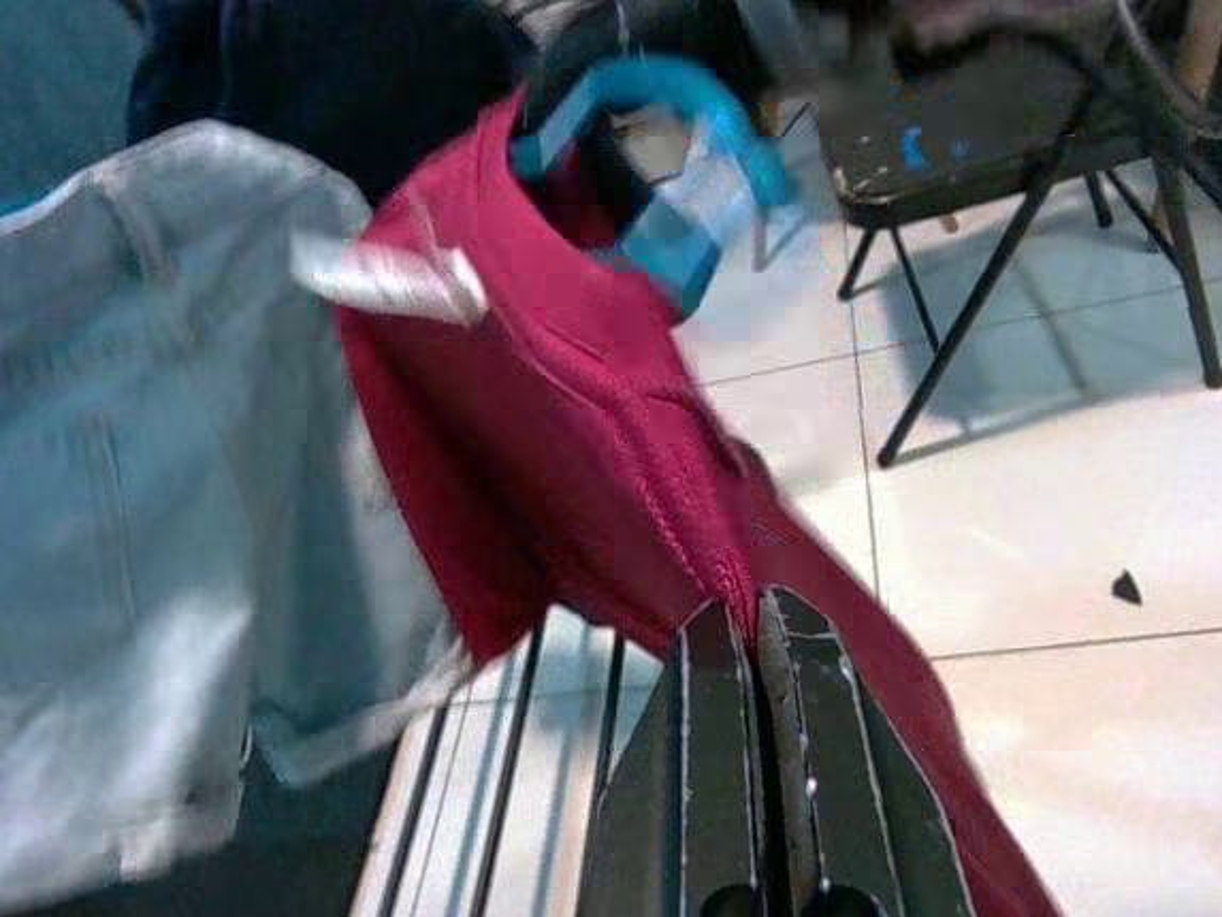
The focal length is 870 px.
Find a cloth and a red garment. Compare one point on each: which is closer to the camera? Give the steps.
Cloth: pixel (216, 576), depth ~ 41.6 cm
Red garment: pixel (600, 425), depth ~ 12.9 cm
Compare the depths: 12.9 < 41.6
Closer: red garment
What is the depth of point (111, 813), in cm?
38.5
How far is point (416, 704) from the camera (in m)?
0.48
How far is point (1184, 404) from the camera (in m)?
1.11
